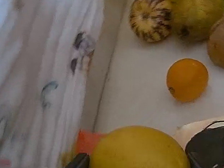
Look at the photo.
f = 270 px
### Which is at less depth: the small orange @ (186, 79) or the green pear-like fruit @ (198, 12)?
the small orange

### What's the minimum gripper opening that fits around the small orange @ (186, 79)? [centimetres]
about 3.3 centimetres

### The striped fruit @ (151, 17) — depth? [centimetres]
about 26.1 centimetres

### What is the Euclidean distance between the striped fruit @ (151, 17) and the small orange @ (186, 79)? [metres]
about 0.095 metres

